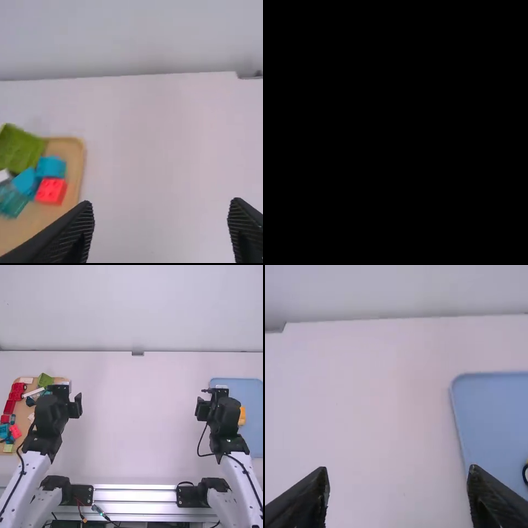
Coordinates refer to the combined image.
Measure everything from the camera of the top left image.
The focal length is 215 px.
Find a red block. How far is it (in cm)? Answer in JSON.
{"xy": [52, 190], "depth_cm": 29.3}
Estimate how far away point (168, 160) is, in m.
0.352
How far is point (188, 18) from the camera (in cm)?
41.6
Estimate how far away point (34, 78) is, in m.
0.497
